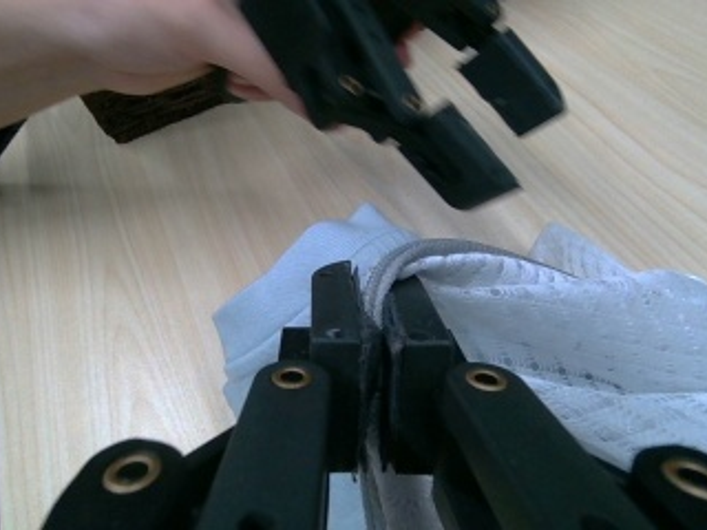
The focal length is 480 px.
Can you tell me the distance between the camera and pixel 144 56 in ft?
0.629

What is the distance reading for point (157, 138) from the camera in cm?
32.1

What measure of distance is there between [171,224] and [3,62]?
11.2 cm

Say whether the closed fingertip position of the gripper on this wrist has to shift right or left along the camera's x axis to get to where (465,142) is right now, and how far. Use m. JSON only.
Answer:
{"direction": "right", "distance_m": 0.036}

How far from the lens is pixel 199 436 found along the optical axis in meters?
0.206

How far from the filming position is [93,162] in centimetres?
31.4

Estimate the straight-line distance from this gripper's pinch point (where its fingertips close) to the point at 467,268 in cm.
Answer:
5.2

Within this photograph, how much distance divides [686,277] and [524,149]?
0.108 meters

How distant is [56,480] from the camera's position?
0.200 metres

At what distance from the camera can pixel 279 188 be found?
285 millimetres

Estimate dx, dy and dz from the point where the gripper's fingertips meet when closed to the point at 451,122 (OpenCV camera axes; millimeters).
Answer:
(32, -52, 43)

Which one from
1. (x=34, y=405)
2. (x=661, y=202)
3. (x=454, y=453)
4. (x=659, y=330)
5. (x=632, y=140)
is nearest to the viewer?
(x=454, y=453)

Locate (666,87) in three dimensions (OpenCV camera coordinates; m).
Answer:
(0.187, -0.107, 0.304)

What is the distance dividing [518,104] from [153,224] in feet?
0.674

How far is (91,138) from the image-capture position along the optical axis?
1.075ft

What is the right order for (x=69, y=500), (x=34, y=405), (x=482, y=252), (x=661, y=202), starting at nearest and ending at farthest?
1. (x=69, y=500)
2. (x=482, y=252)
3. (x=34, y=405)
4. (x=661, y=202)

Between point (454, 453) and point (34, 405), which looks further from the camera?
point (34, 405)

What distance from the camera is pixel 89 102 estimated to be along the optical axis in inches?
11.33

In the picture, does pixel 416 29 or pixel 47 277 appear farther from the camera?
pixel 47 277

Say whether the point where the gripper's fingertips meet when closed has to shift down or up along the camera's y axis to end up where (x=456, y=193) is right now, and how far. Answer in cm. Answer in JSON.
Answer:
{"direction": "up", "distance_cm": 3.2}

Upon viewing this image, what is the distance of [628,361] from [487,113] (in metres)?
0.175

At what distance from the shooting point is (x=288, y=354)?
0.283ft

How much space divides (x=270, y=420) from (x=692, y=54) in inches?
14.67

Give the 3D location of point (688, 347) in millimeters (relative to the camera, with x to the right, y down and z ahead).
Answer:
(127, 32, 194)

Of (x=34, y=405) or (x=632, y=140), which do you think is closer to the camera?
(x=34, y=405)

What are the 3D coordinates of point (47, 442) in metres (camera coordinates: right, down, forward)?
(-0.141, 0.082, 0.209)

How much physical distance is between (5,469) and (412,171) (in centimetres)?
25.4
